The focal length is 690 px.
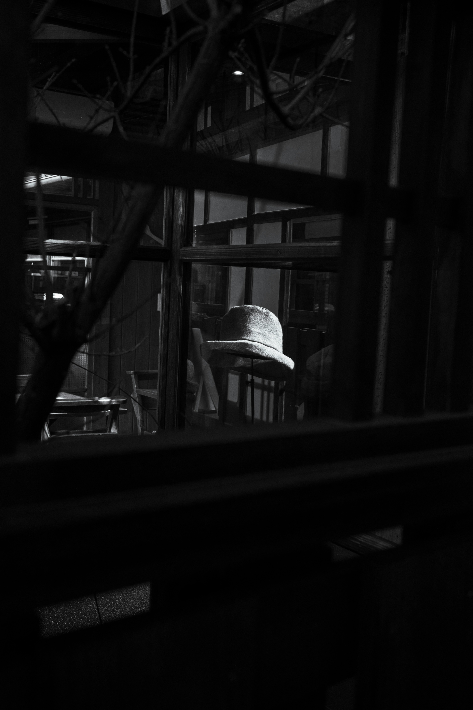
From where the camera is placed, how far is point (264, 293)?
9.74 ft

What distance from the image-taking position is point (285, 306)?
9.37 ft

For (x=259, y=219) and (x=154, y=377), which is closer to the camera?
(x=259, y=219)

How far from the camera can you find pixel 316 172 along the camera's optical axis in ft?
7.55

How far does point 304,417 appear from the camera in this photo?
281 centimetres

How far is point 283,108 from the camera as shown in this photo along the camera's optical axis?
6.77 ft

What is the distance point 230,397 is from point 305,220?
0.93m

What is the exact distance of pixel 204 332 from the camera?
3.31 m

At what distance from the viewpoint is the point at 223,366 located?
10.4 feet

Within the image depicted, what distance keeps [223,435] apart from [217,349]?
2.34 metres

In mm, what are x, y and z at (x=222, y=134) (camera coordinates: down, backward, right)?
(-1002, -3148, -66)

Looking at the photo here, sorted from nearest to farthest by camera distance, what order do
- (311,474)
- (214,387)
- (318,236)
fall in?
(311,474), (318,236), (214,387)

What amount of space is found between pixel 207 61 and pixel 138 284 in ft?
8.37

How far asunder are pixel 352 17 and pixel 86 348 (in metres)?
2.59

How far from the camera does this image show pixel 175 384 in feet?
11.3

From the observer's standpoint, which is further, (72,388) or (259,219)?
(72,388)

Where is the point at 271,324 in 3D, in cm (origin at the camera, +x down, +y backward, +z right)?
(-13, -290, 15)

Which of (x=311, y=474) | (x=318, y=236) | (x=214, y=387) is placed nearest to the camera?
(x=311, y=474)

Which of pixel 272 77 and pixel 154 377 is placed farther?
pixel 154 377

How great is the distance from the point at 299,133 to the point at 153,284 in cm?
120

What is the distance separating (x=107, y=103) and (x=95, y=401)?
1.45m

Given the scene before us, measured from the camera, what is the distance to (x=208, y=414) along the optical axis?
10.9 feet

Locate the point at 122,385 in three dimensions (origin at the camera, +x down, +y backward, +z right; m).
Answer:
(0.17, -3.78, -0.63)
